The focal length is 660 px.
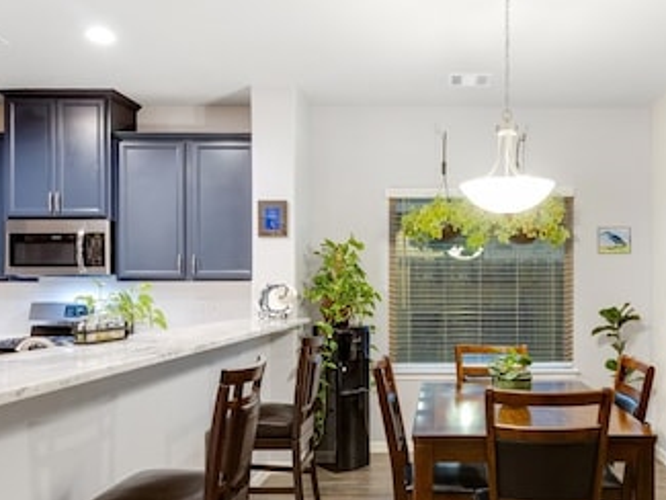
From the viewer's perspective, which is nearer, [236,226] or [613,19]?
[613,19]

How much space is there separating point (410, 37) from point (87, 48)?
1958 mm

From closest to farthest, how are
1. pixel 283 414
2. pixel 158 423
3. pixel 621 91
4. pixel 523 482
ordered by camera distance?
pixel 523 482 < pixel 158 423 < pixel 283 414 < pixel 621 91

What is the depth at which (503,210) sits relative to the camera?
3.26 meters

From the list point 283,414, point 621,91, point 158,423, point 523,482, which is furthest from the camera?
point 621,91

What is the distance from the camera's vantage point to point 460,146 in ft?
17.3

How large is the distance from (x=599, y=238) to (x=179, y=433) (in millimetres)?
3545

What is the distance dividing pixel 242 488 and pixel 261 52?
280cm

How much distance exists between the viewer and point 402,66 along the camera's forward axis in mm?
4367

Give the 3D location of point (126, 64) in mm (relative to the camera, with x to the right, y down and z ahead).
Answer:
(-1301, -1190, 4626)

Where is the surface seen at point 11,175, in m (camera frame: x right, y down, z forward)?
(-2.31, -0.53, 5.33)

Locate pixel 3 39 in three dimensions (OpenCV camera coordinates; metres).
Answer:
(-1.86, -1.20, 4.24)

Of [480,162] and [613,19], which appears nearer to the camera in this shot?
[613,19]

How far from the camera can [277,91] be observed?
16.3 feet

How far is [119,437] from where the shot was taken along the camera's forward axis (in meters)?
2.70

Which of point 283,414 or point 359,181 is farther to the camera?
point 359,181

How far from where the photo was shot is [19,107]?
531 centimetres

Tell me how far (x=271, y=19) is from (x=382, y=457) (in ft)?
10.6

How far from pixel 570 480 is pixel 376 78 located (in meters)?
3.21

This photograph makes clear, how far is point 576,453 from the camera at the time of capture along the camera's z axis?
217cm

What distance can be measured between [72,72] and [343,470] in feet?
10.8

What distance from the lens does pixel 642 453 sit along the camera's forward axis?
233 cm

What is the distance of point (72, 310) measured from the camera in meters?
5.55
